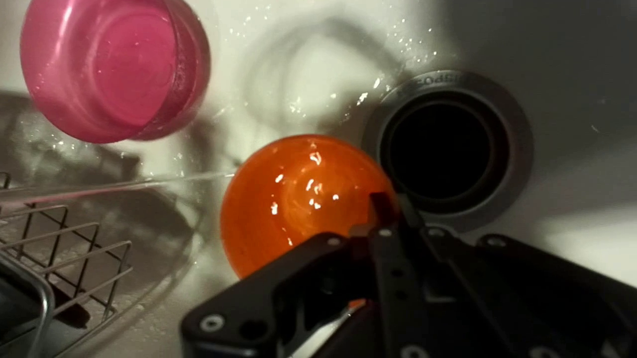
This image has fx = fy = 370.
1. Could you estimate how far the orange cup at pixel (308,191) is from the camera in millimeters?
209
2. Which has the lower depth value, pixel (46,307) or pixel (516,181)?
pixel (46,307)
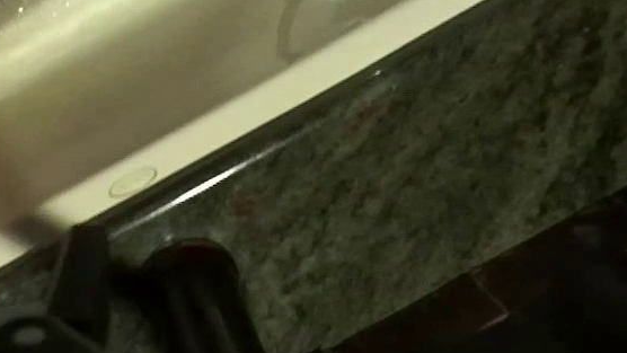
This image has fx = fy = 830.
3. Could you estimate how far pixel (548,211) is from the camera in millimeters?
525
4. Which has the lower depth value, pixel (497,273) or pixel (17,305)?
pixel (17,305)
